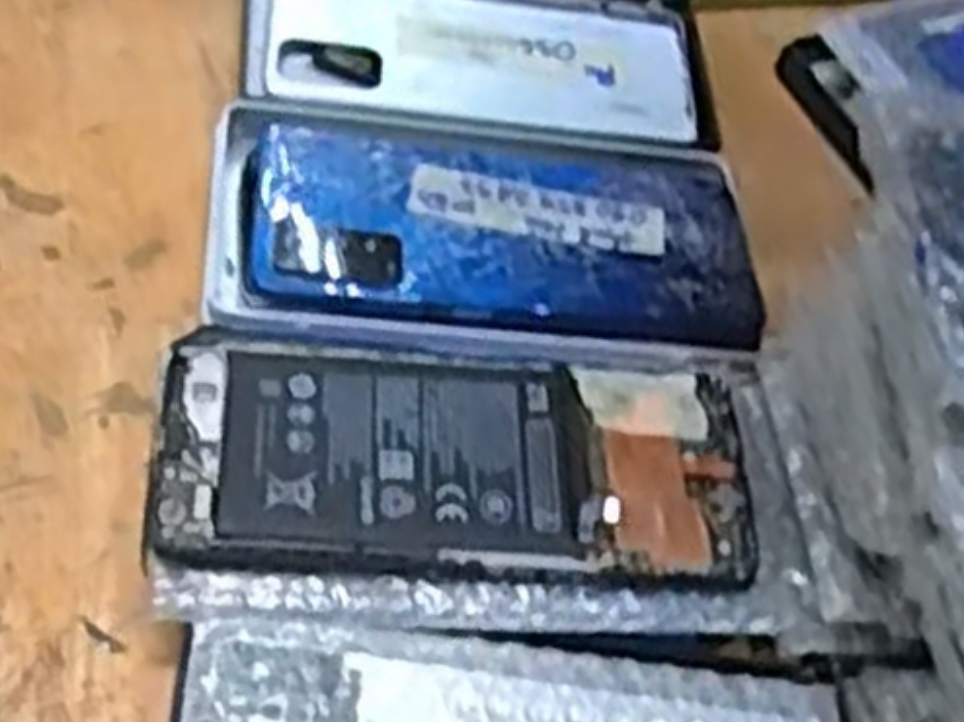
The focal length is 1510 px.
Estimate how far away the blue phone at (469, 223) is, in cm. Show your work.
Opposite edges: (241, 209), (753, 265)
True size across the line of sight: about 16.8 cm
Size in pixels = sqrt((753 - 241)^2 + (265 - 209)^2) = 515 px
Depth = focal length * true size / size in pixels = 1510 * 16.8 / 515 = 49.3 cm
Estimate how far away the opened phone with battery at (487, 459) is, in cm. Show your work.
Opposite edges: (153, 459), (751, 486)
True size across the line of sight: about 16.5 cm
Size in pixels = sqrt((751 - 153)^2 + (486 - 459)^2) = 599 px
Depth = focal length * true size / size in pixels = 1510 * 16.5 / 599 = 41.6 cm
